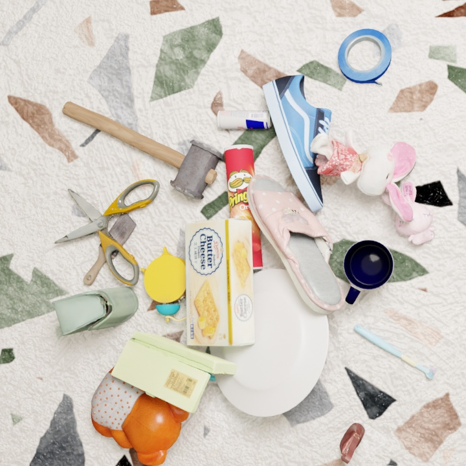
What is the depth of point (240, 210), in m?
1.008
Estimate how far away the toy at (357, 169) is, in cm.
96.3
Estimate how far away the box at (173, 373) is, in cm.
98.1
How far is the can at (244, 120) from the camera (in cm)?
105.2
